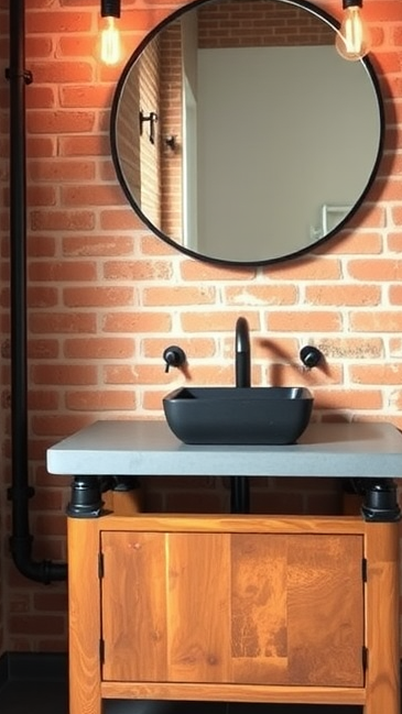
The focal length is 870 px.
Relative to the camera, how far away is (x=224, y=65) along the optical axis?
260 cm

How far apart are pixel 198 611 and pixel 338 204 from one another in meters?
1.22

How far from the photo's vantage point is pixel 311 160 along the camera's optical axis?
2.58m

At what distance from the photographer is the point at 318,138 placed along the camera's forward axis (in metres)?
2.57

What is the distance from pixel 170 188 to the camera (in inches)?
103

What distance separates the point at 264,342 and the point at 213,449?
0.60 meters

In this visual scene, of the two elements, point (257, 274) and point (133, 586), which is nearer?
point (133, 586)

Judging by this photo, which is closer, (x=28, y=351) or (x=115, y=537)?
(x=115, y=537)

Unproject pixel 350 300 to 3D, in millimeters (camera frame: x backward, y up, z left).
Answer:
(-2578, 166, -443)

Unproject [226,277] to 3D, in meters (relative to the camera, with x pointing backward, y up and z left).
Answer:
(-2.61, 0.24, -0.08)

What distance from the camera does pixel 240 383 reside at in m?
2.40

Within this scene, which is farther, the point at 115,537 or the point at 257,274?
the point at 257,274

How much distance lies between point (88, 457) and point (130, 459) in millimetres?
104

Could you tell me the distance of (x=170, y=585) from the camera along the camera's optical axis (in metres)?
2.11

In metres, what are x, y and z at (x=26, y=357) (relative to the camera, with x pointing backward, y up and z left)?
(-2.66, 0.00, 0.53)

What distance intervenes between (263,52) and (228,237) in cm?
55

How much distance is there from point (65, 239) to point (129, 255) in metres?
0.20

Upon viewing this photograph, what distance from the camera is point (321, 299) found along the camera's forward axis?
2.58m

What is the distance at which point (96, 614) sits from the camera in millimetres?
2128

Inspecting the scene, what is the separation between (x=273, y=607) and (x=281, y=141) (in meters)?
1.34

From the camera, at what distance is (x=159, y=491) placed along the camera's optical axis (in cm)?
265
